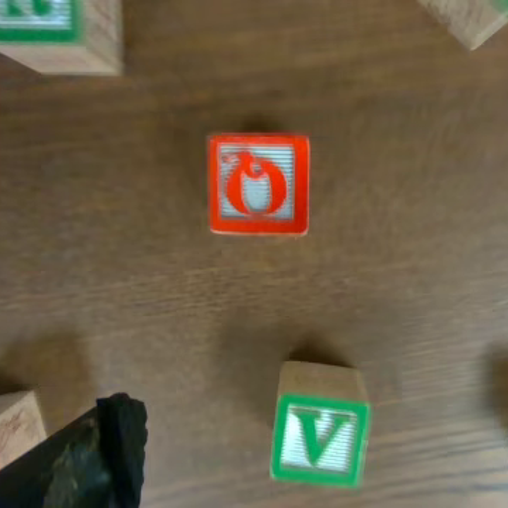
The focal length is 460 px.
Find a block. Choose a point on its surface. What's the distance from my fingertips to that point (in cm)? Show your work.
Where the fingertips would meet: pixel (308, 417), depth ~ 9.5 cm
Block: pixel (322, 421), depth ~ 15.4 cm
Ahead = object depth - fingertip depth = 15.4 - 9.5 = 5.9 cm
Right of the fingertips ~ 0.4 cm
Down from the fingertips ~ 2.2 cm
Total distance = sqrt(ahead**2 + right**2 + down**2) = sqrt(5.9**2 + 0.4**2 + 2.2**2) = 6.3 cm
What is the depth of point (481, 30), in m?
0.156
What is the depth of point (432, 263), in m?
0.181
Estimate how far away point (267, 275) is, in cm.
18.0
